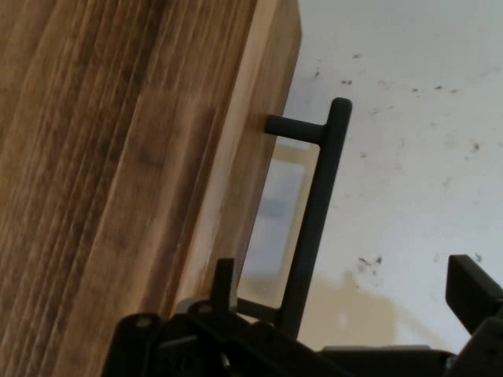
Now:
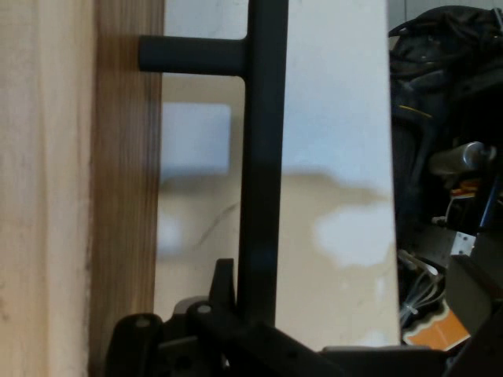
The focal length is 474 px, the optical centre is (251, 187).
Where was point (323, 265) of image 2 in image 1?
out of view
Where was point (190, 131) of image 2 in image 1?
out of view
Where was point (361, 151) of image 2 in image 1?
out of view
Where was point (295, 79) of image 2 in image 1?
out of view
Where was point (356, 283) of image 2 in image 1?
out of view
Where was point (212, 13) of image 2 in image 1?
out of view
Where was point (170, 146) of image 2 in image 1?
out of view
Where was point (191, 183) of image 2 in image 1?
out of view
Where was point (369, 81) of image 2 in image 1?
out of view
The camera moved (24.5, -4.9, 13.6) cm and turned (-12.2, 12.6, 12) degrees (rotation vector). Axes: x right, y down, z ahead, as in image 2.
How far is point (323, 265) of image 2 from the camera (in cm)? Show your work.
Match in image 1: out of view, so can't triangulate
Depth by eye ≈ 25.1 cm
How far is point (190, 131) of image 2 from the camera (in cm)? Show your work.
Match in image 1: out of view, so can't triangulate
Depth by eye ≈ 24.8 cm
